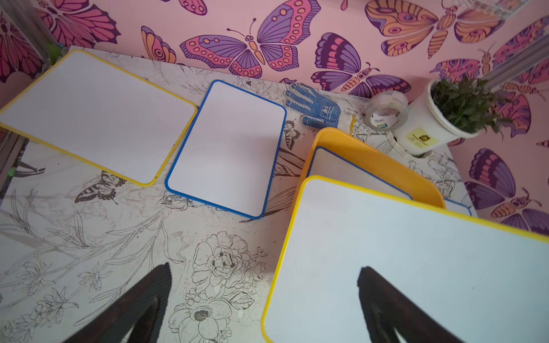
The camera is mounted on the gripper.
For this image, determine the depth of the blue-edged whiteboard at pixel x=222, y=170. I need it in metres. The blue-edged whiteboard at pixel x=222, y=170 sits about 0.423 metres away.
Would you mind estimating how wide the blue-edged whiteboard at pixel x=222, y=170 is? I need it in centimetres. Roughly 20.6 centimetres.
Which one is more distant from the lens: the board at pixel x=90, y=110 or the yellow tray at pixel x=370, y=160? I think the yellow tray.
